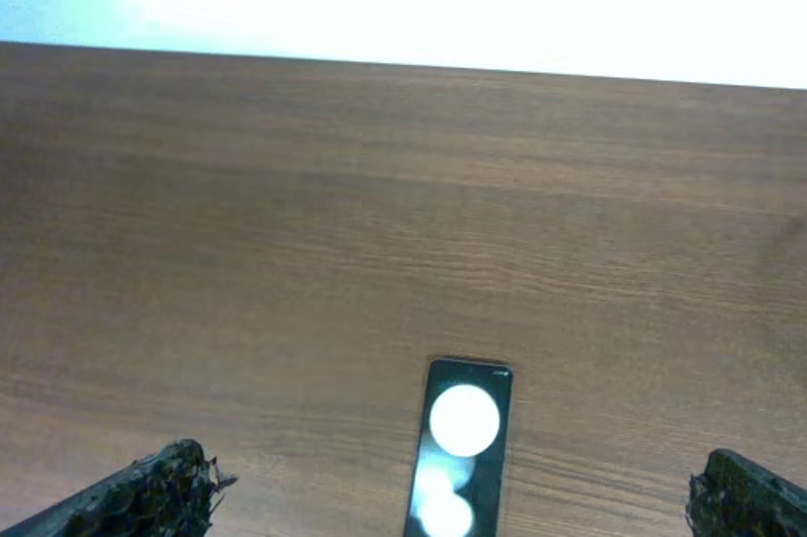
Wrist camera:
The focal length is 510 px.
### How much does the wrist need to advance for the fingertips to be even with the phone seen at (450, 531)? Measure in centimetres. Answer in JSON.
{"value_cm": 20.5}

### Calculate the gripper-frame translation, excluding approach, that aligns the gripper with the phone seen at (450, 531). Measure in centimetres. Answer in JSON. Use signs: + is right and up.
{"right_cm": -0.7, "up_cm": -26.5}

